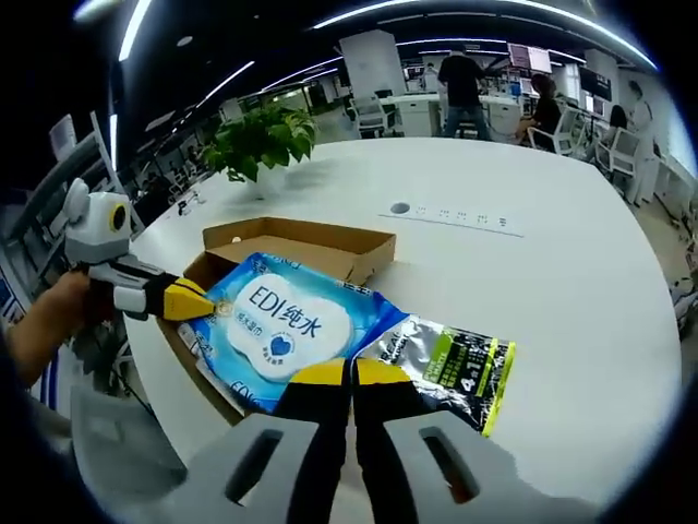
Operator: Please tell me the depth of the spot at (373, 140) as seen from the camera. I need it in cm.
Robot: 95.7 cm
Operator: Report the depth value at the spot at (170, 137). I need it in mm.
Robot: 4249 mm
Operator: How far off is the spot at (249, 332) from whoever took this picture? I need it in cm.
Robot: 15.5 cm
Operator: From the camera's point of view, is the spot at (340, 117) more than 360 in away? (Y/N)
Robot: N
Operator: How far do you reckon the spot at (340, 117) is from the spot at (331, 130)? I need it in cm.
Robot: 48.9 cm
